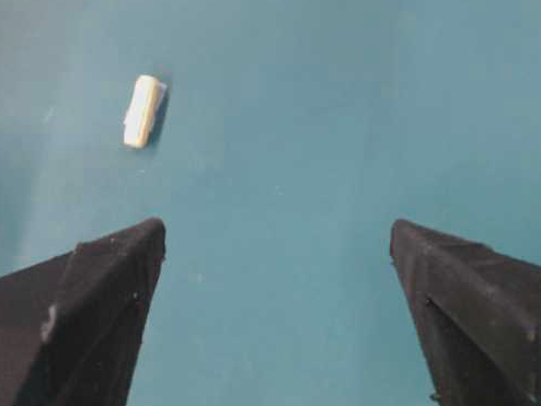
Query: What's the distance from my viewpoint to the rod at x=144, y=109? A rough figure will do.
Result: It's 24 centimetres away.
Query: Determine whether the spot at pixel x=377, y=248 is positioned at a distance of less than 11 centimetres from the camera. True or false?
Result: false
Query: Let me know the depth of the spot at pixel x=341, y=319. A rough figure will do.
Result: About 24 centimetres.
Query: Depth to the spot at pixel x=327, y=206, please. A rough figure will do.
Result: The depth is 24 centimetres.
